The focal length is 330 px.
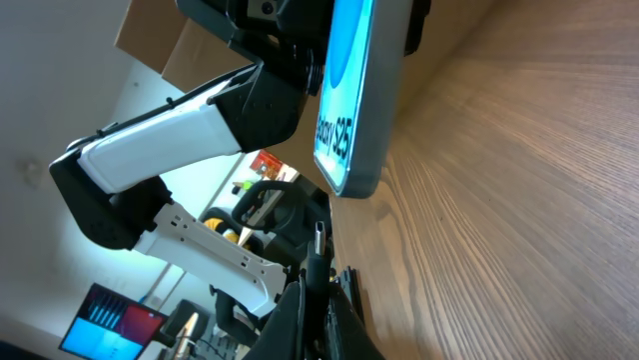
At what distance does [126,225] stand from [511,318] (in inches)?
16.80

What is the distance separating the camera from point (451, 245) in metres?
0.457

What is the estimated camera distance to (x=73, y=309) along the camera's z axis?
3.042 meters

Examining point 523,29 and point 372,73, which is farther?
point 523,29

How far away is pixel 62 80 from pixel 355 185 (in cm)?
292.1

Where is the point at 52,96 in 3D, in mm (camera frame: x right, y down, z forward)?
(-1890, -594, 2296)

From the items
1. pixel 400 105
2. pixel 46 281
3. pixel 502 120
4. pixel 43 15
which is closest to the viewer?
pixel 502 120

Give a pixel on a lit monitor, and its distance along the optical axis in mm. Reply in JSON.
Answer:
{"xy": [115, 315], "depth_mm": 1375}

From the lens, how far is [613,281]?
0.905 feet

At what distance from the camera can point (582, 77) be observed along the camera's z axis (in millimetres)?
427

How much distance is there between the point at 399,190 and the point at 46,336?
158.50 inches

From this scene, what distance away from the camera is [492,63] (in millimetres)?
633

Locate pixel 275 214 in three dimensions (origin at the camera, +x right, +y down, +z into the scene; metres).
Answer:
(-0.277, 0.236, 2.192)

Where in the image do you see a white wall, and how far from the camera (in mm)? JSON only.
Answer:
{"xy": [60, 91], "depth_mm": 2287}

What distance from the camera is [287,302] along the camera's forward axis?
7.8cm

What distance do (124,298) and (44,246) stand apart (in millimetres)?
2086

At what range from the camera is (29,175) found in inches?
98.18

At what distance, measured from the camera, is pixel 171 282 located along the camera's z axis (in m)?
3.025

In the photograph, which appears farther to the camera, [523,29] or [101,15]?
[101,15]
